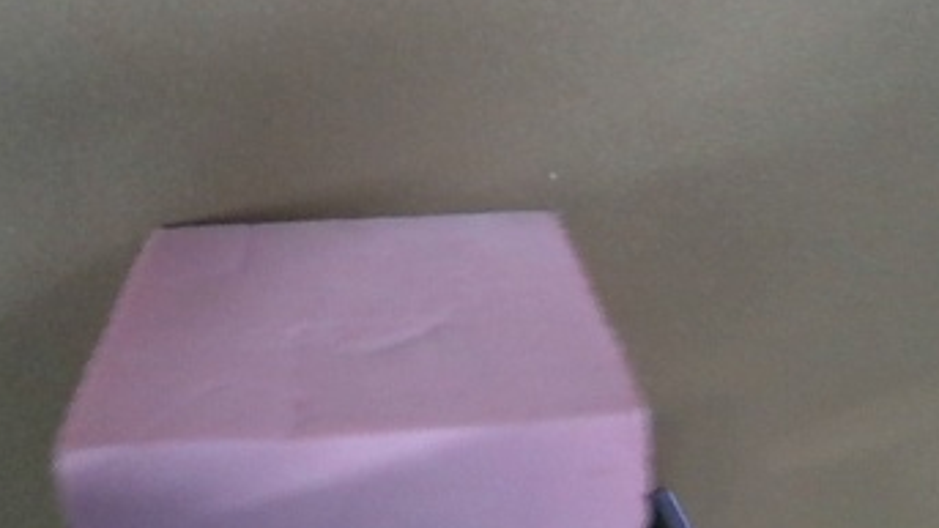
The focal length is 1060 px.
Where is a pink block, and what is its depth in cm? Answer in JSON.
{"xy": [357, 450], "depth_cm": 10.9}
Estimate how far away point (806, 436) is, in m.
0.185
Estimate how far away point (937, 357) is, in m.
0.183
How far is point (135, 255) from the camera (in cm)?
16.2
